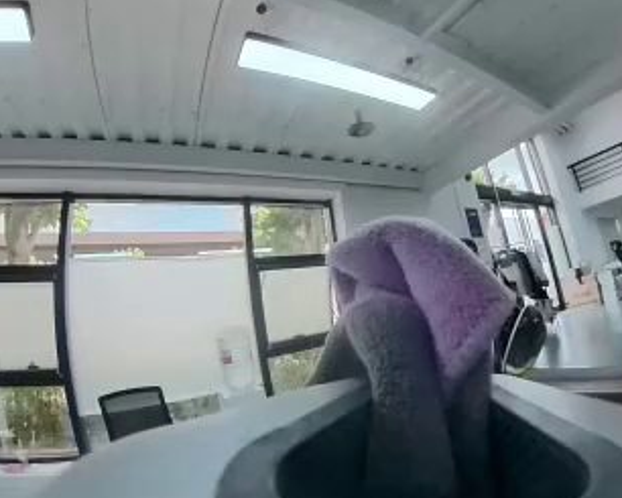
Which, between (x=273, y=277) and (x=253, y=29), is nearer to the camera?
(x=253, y=29)

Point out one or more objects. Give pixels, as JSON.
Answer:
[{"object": "cloth", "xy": [415, 312]}]

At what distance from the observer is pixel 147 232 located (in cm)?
300.4

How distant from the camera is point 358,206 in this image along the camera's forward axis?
3460 mm

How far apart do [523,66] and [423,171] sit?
2.060 metres

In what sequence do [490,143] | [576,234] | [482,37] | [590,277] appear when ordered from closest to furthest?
1. [482,37]
2. [490,143]
3. [590,277]
4. [576,234]

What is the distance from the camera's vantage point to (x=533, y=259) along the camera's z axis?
391.5 centimetres

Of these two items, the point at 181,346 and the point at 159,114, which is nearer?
the point at 159,114

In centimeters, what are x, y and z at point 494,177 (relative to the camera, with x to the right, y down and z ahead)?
(345.9, -137.3, 501.6)

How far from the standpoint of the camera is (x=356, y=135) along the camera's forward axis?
6.953ft

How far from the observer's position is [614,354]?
195.9 cm

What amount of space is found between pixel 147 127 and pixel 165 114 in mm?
243

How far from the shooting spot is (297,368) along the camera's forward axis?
311.3cm

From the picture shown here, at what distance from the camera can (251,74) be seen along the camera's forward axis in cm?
200.5

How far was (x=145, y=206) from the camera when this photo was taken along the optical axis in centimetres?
304.5

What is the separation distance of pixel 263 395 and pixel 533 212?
6099mm

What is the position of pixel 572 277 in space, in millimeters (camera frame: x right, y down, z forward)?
(5199, 720, 4715)

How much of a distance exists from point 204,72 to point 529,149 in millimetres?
7158
